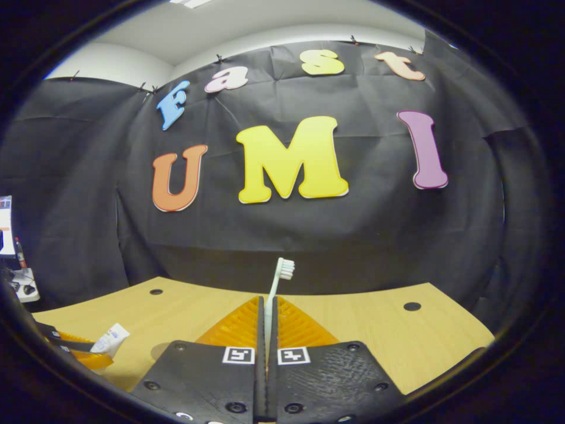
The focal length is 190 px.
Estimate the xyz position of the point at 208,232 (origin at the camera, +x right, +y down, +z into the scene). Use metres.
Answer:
(-0.261, 0.080, 0.625)

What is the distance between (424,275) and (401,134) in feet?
1.653

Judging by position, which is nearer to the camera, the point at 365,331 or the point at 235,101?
the point at 365,331

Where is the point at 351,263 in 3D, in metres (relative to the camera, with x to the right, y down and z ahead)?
(0.201, 0.165, 0.499)

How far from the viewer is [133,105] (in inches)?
30.20

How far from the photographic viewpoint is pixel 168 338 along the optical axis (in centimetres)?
27.1

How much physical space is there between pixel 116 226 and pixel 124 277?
12.21 inches

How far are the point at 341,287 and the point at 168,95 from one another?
55.77 inches

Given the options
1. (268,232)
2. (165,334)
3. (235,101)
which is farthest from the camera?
(235,101)

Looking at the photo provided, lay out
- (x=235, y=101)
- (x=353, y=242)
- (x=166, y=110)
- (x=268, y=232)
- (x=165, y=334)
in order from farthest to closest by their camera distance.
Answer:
(x=166, y=110) → (x=235, y=101) → (x=268, y=232) → (x=353, y=242) → (x=165, y=334)

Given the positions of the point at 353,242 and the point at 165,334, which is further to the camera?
the point at 353,242

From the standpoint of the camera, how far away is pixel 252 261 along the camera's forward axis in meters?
0.567

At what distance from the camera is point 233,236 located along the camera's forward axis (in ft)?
1.956

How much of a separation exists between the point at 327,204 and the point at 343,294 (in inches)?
12.36

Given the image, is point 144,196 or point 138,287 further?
point 144,196

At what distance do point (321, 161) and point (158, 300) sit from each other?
0.726 metres

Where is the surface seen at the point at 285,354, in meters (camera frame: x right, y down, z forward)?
(0.003, 0.073, 0.061)

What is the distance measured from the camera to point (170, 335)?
282 millimetres

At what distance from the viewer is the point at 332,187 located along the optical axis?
1.738ft

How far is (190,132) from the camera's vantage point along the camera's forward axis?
720 millimetres

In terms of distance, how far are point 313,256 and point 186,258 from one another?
1.537 feet

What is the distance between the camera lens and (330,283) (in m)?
0.514

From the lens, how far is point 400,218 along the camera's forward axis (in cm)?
46.1
